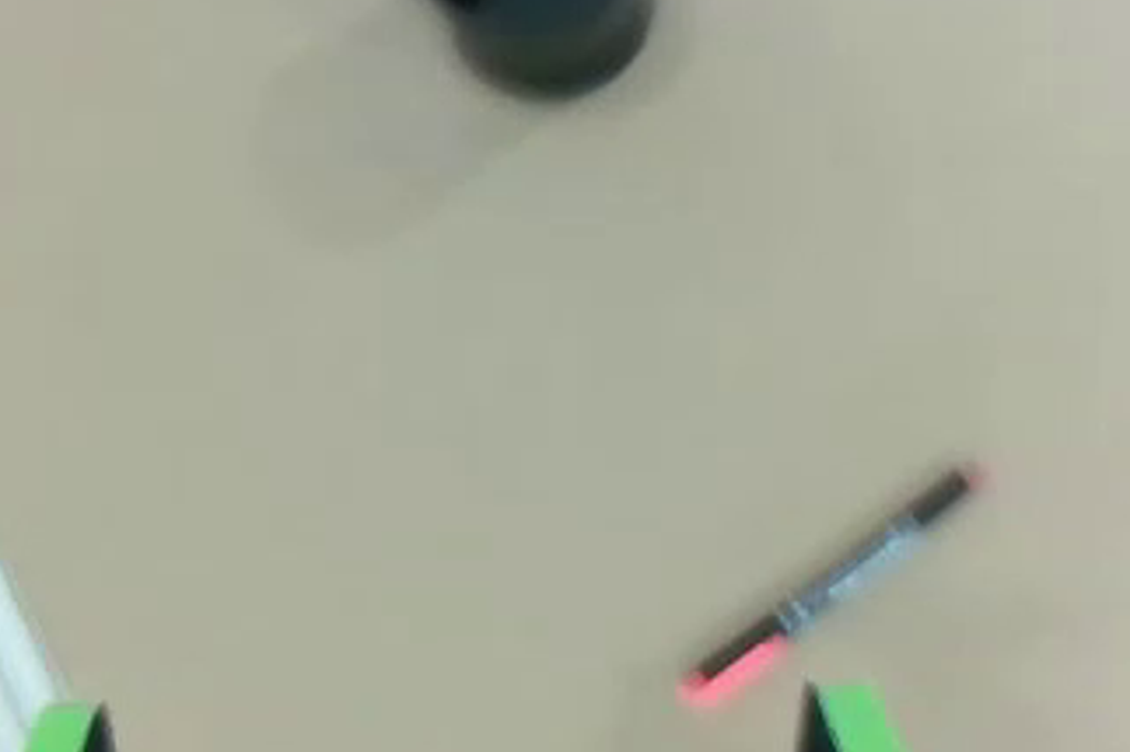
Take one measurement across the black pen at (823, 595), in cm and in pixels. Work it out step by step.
True span ≈ 13.4 cm
Endpoints: (686, 700), (978, 477)
Span in the image = √((978 − 686)² + (700 − 477)²) = 367 px
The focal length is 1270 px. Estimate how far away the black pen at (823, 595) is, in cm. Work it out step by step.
Distance = focal length × true span / span in the image = 1270 × 13.4 / 367 = 46.4 cm
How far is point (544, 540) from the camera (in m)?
0.472
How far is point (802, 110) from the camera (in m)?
0.461
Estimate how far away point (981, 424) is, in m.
0.442
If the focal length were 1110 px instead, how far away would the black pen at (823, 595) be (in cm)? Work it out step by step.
Distance = focal length × true span / span in the image = 1110 × 13.4 / 367 = 40.5 cm
